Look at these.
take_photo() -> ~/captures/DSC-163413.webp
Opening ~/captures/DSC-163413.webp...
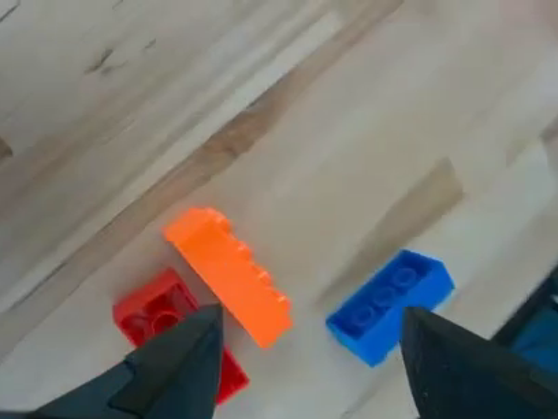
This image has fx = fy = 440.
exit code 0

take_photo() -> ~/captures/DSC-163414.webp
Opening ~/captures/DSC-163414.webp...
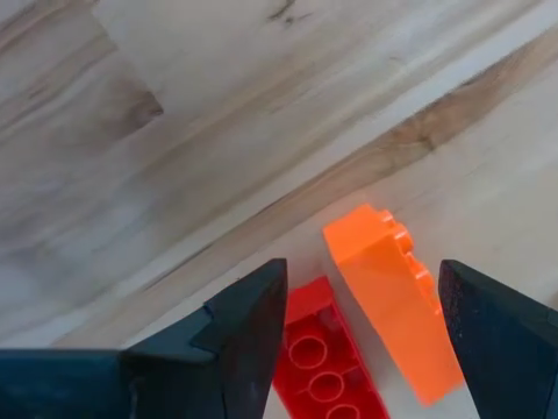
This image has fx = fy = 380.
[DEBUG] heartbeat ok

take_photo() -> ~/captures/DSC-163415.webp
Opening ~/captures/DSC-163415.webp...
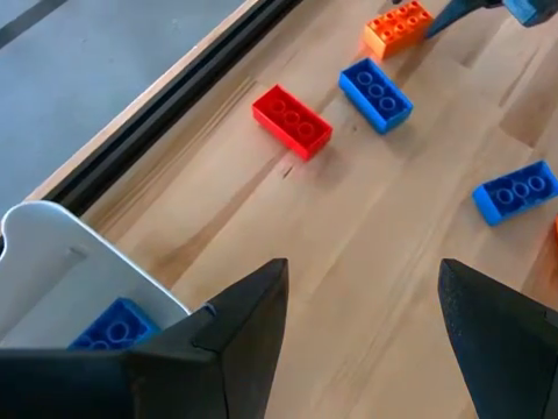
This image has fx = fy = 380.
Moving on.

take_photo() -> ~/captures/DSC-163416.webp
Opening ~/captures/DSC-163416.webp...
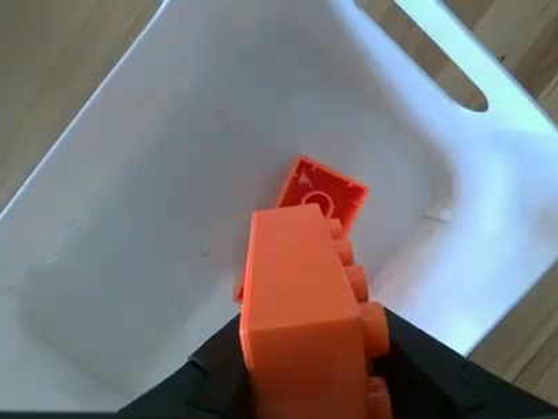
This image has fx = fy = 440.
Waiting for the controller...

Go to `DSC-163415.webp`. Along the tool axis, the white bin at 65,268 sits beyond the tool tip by 0.15 metres.
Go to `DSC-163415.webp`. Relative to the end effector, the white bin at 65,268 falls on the left.
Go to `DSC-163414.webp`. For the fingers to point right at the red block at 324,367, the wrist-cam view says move down.
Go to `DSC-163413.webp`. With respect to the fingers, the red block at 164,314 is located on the left.
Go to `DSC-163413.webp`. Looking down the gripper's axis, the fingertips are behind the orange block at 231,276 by 0.08 metres.
